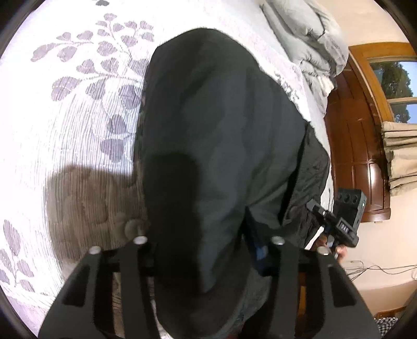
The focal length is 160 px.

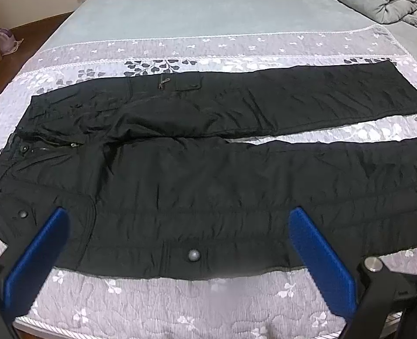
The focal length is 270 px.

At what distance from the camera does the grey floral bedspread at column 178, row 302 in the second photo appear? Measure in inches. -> Its depth is about 11.9 in.
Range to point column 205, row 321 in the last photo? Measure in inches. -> 11.4 in from the camera.
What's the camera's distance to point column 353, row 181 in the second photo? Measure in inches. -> I'd estimate 15.2 in.
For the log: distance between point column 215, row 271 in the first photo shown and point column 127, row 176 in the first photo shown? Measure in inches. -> About 3.9 in apart.
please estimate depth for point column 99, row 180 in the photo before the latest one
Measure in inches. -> I'd say 4.1 in.
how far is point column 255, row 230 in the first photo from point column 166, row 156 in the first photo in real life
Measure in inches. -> Roughly 2.8 in in a straight line.
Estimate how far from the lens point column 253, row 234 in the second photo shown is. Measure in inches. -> Somewhere near 13.6 in.
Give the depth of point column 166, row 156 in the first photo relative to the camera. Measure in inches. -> The camera is 3.6 in from point column 166, row 156 in the first photo.
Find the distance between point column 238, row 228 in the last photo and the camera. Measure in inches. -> It's roughly 13.8 in from the lens.
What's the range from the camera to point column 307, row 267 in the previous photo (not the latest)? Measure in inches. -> Around 2.5 in.
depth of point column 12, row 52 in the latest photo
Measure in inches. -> Close to 72.1 in.
